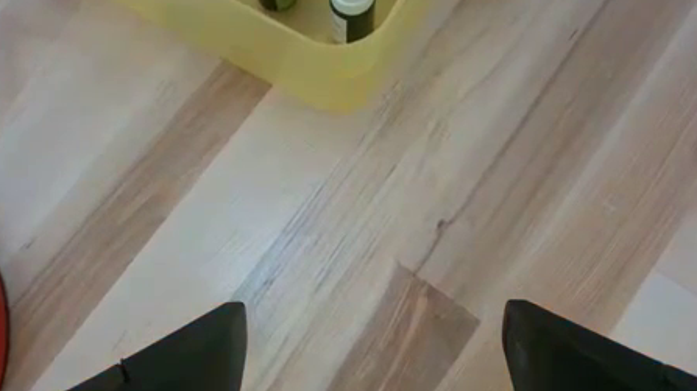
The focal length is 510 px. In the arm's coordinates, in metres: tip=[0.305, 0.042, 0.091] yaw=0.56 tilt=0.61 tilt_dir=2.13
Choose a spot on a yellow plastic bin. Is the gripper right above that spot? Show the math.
Yellow plastic bin: pixel (278, 45)
Going straight down, the gripper lands at: (358, 349)
Error right in the picture ≈ -0.029 m
Error up in the picture ≈ 0.104 m
Picture right, in the arm's axes = (cos(yaw), sin(yaw)) = (cos(0.56), sin(0.56)) = (0.847, 0.531)
Picture up, in the arm's axes = (-sin(yaw), cos(yaw)) = (-0.531, 0.847)
Move = error right × picture right + error up × picture up = -0.029 × (0.847, 0.531) + 0.104 × (-0.531, 0.847) = (-0.080, 0.073) m
New position = tip + move = (0.305, 0.042) + (-0.080, 0.073) = (0.225, 0.115) m
Distance to move = √((-0.080)² + 0.073²) = 0.108 m
Lined up (within 0.02 m)? 0.108 ≥ 0.02, so no
